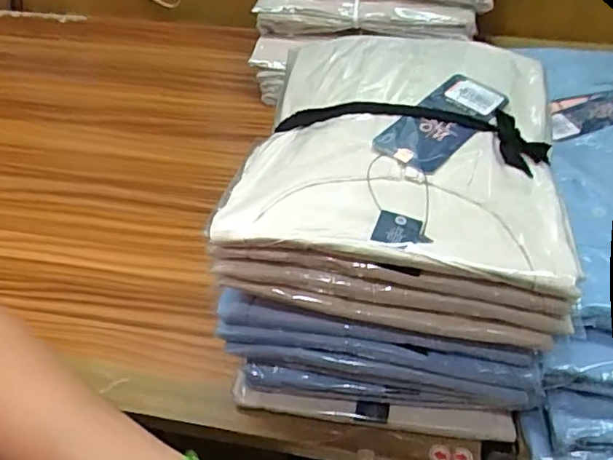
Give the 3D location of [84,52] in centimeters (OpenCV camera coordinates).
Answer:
(-33.2, -26.6, 87.1)

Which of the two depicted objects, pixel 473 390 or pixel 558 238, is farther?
pixel 473 390

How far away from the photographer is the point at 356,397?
43.3 centimetres

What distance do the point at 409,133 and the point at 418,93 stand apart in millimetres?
51

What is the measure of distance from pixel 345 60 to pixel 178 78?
15.81 inches

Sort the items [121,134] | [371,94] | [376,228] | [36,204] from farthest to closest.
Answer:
[121,134] → [36,204] → [371,94] → [376,228]

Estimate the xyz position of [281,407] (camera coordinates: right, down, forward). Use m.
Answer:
(-0.019, 0.137, 0.451)

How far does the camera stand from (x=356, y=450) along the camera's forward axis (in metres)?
0.437

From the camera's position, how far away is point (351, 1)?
2.284 feet

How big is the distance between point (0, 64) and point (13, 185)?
288 mm

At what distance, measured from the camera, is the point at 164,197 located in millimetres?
641

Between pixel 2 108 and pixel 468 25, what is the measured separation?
594 mm

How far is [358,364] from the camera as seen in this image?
1.299 feet

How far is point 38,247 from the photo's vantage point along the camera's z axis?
59.1 centimetres

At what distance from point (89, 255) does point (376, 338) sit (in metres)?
0.335

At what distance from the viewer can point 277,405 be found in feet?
1.481

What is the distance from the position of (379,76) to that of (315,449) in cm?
28.9

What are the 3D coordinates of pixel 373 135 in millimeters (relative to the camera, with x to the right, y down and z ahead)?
(44, -63, 383)

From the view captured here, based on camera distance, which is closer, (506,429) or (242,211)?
(242,211)

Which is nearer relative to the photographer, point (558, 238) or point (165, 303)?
point (558, 238)

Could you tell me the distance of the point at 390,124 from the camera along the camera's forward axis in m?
0.394

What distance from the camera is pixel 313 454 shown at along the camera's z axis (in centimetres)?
44.7

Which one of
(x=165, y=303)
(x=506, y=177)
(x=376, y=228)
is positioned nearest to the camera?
(x=376, y=228)
